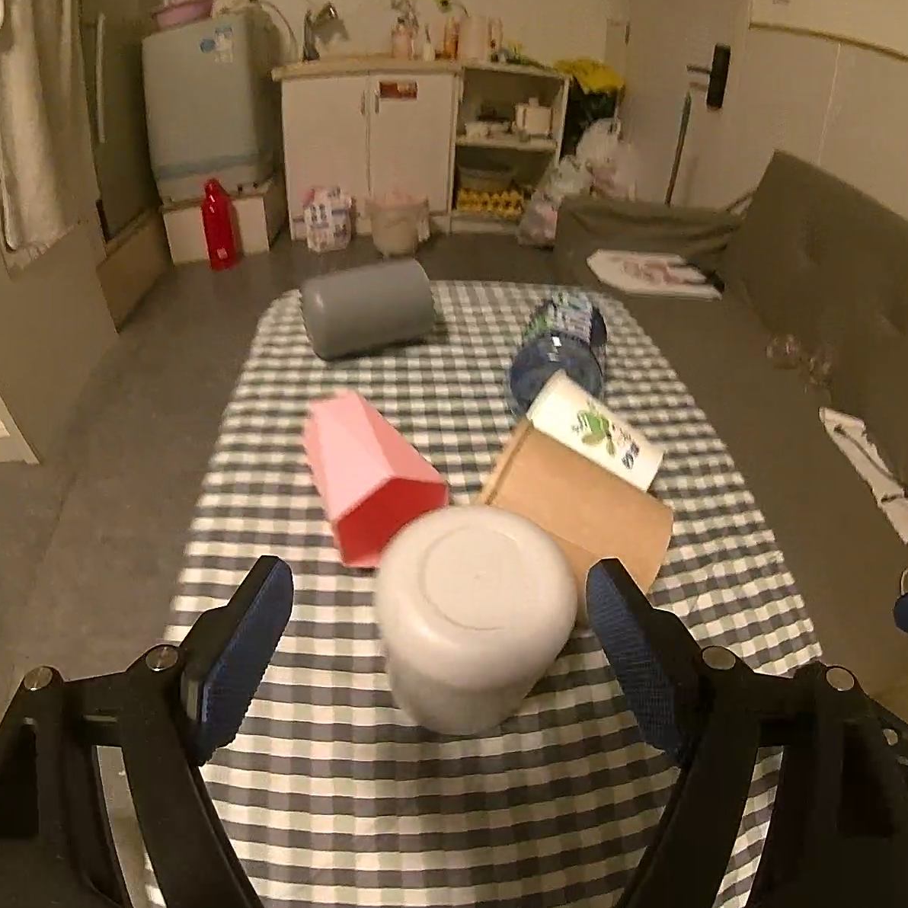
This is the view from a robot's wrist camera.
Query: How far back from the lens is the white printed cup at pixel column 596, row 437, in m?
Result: approx. 0.252 meters
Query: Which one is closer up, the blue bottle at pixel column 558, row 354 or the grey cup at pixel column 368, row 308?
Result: the blue bottle
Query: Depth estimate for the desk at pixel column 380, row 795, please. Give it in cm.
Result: approx. 16.3 centimeters
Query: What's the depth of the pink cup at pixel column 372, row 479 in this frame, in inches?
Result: approx. 8.5 inches
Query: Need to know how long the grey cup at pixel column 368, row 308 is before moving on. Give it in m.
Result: approx. 0.108 meters
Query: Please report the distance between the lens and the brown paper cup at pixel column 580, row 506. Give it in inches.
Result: approx. 7.6 inches
